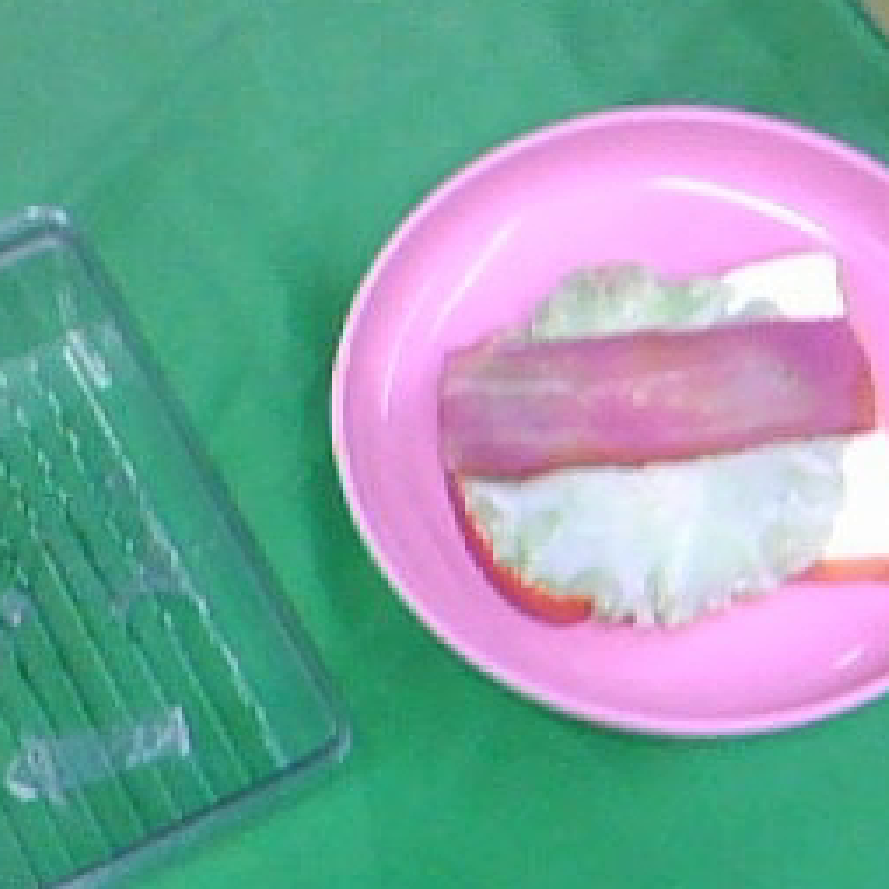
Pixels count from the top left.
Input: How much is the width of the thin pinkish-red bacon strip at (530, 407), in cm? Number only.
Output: 4.0
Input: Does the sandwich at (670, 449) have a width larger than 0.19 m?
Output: No
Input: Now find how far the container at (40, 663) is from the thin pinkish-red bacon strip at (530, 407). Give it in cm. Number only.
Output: 16.5
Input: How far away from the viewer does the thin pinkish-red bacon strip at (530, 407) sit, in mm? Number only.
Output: 514
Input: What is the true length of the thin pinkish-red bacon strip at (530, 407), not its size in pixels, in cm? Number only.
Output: 12.5
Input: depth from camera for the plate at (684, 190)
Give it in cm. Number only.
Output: 55.7
